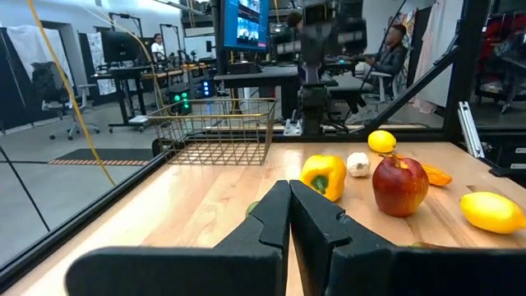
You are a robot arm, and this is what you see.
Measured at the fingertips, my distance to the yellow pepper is 32.7 cm.
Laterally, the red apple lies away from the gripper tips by 17.6 cm to the right.
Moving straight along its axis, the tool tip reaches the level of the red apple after 23.4 cm.
